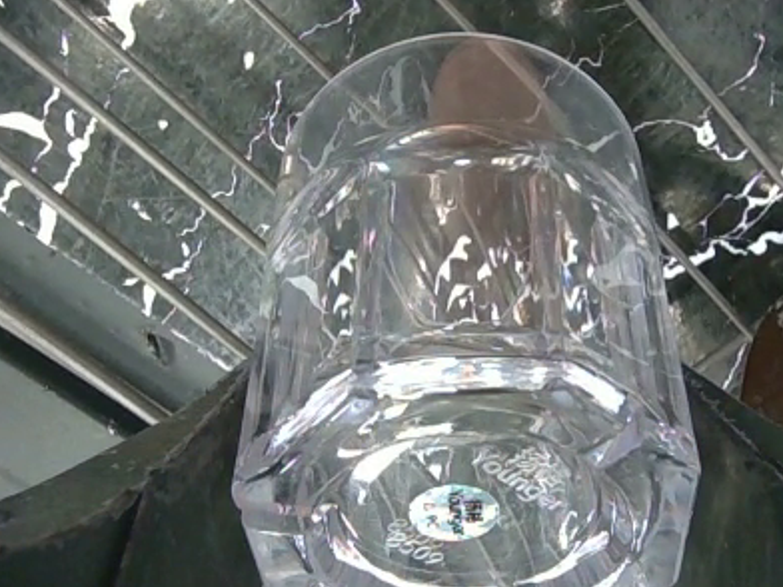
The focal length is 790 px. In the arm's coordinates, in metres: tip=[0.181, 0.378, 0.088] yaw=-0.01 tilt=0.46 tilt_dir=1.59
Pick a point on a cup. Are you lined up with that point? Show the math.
Cup: pixel (466, 404)
Spot straight below the gripper: (472, 373)
Gap right in the picture ≈ 0.002 m
Gap up in the picture ≈ 0.024 m (measured parallel to the ground, though from here the point appears below the landing spot)
Picture right, in the arm's axes = (cos(yaw), sin(yaw)) = (cos(-0.01), sin(-0.01)) = (1.000, -0.010)
Picture up, in the arm's axes = (-sin(yaw), cos(yaw)) = (0.010, 1.000)
Move = gap right * picture right + gap up * picture up = 0.002 * (1.000, -0.010) + 0.024 * (0.010, 1.000) = (0.002, 0.024) m
Goal = tip + move = (0.181, 0.378) + (0.002, 0.024) = (0.183, 0.402) m
Distance to move = sqrt(0.002^2 + 0.024^2) = 0.024 m
Lined up (within 0.02 m)? 0.024 >= 0.02, so no
